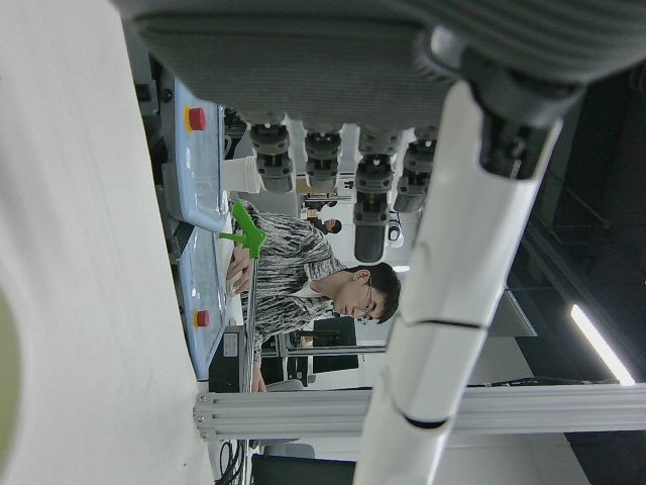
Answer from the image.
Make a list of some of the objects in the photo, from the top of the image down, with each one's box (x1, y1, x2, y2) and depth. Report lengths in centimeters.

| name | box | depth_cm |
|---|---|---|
| red emergency stop button | [189, 107, 207, 130] | 58.9 |
| green plastic clamp | [219, 201, 267, 259] | 116.2 |
| red emergency stop button | [194, 310, 210, 327] | 81.2 |

